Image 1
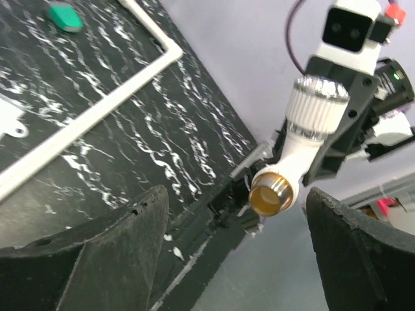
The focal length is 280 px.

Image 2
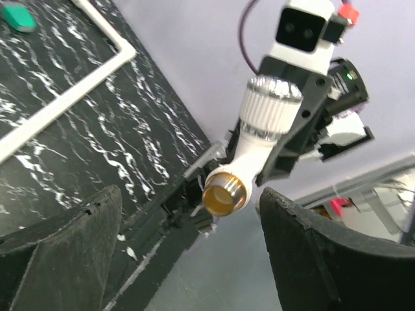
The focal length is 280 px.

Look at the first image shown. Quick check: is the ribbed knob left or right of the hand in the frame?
right
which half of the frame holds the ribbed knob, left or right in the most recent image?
right
